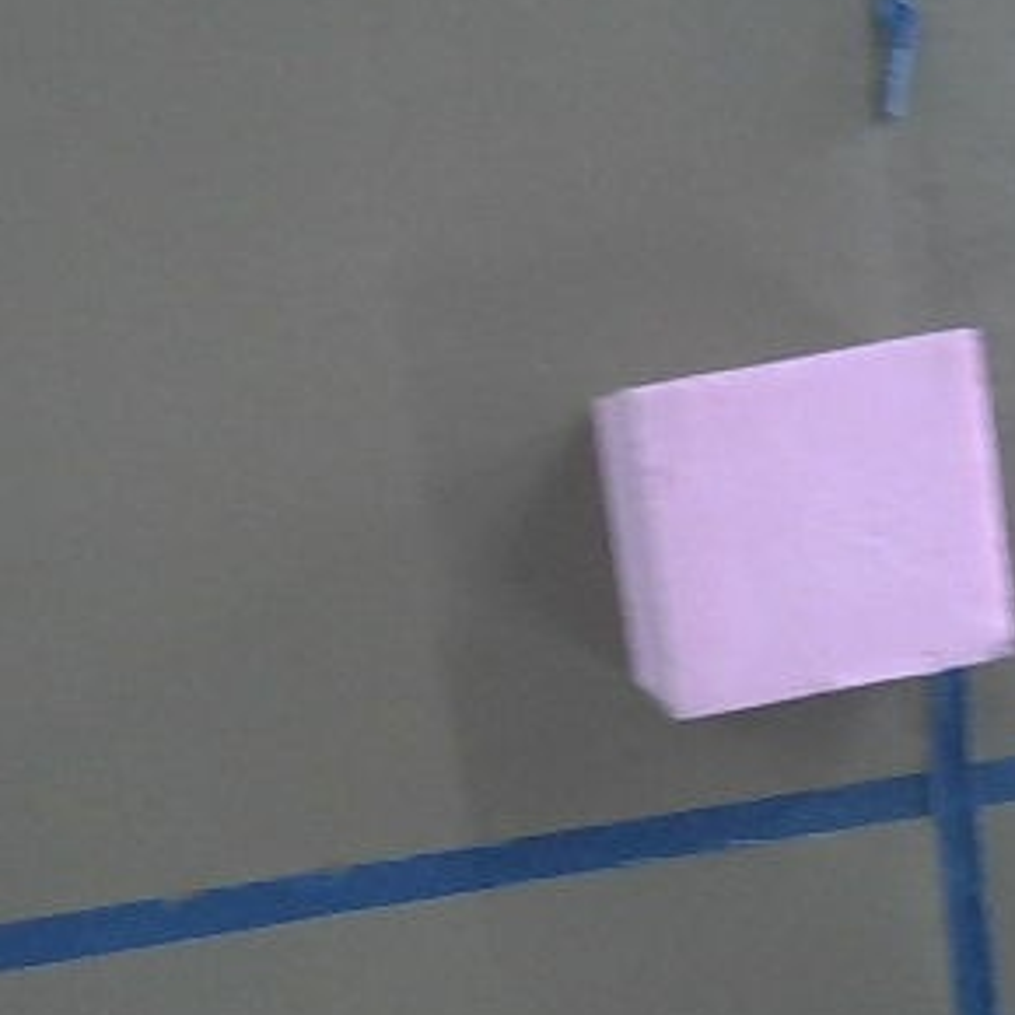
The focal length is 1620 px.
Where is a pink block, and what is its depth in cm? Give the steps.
Location: (810, 537)
Opposite edges: (780, 360), (840, 688)
Size in pixels = sqrt((840 - 780)^2 + (688 - 360)^2) = 333 px
Actual size: about 6.0 cm
Distance = focal length * actual size / size in pixels = 1620 * 6.0 / 333 = 29.2 cm
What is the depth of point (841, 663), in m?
0.294
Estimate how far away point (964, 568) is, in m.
0.294
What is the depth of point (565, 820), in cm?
34.9
